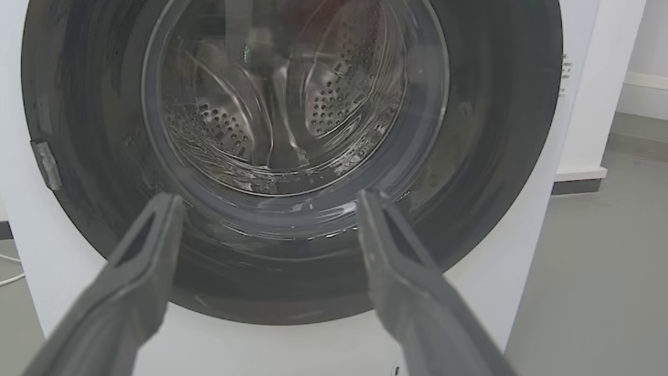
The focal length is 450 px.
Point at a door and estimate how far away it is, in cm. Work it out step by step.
Location: (79, 98)
Edge pixels: (23, 93), (556, 93)
Span in the image = 556 − 23 = 533 px
Real span ≈ 48.8 cm
Depth = focal length × real span ÷ span in the image = 450 × 48.8 ÷ 533 = 41.2 cm
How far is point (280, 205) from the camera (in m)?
0.54
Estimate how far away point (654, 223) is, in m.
1.12
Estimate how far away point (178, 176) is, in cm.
49.3
